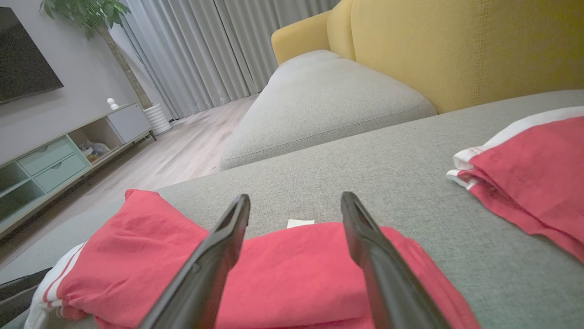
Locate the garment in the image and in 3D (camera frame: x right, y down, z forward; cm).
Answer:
[296, 274], at (0.3, 6.2, 15.0)

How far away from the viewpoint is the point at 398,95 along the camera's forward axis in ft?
1.739

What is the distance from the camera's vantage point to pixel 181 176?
1500mm

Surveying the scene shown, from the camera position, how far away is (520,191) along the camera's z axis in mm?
151

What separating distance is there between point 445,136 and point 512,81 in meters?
0.277

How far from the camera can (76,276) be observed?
0.182 meters

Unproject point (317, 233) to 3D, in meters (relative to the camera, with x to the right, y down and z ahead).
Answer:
(0.019, 0.038, 0.170)

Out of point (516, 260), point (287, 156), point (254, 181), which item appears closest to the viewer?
point (516, 260)

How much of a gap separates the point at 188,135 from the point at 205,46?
1.575 metres

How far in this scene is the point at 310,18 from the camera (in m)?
2.303

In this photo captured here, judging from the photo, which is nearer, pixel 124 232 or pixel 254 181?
pixel 124 232

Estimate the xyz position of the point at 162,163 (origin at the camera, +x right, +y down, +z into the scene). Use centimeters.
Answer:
(-109.2, -15.9, 187.7)

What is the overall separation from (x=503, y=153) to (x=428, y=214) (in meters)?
0.072

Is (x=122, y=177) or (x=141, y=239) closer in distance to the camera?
(x=141, y=239)

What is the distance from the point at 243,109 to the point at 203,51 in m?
1.305

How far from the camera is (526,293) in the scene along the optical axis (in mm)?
115

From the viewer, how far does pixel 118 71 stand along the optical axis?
282.5 centimetres

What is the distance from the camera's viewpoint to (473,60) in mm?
404
